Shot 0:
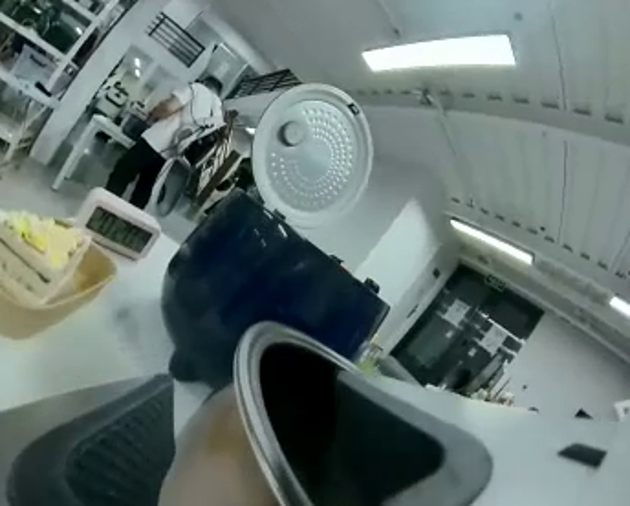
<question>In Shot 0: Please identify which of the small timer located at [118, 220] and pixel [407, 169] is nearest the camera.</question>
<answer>The closer one is the small timer located at [118, 220].</answer>
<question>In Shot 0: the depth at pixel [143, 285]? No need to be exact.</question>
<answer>Around 38 cm.</answer>
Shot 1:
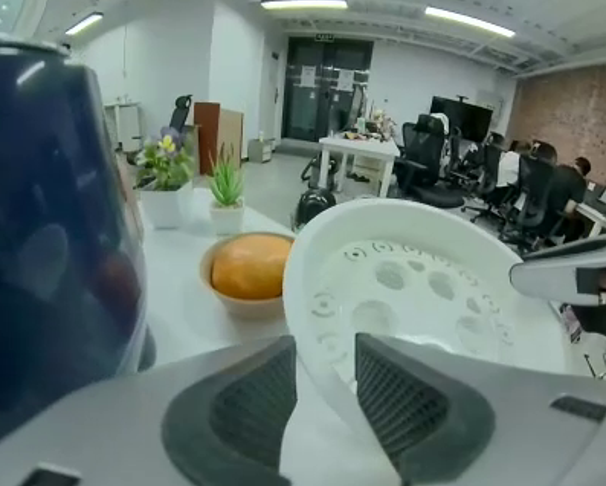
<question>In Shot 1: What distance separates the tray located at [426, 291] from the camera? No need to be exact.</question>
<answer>Maybe 16 cm.</answer>
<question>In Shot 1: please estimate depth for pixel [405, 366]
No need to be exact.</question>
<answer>Roughly 7 cm from the viewpoint.</answer>
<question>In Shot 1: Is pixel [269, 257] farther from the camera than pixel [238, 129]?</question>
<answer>No</answer>
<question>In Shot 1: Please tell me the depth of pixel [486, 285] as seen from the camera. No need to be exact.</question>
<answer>Its depth is about 15 cm.</answer>
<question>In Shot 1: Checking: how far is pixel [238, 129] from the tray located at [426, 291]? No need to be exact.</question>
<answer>369 cm or so.</answer>
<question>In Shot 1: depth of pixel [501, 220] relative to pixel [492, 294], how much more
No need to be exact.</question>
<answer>It's 236 cm deeper.</answer>
